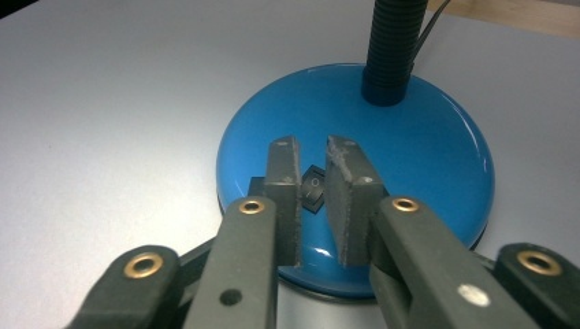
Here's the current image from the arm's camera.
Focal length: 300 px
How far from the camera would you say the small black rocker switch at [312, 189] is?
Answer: 0.133 meters
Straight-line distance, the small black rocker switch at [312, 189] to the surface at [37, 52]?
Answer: 0.307 meters
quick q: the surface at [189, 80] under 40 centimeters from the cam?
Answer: yes
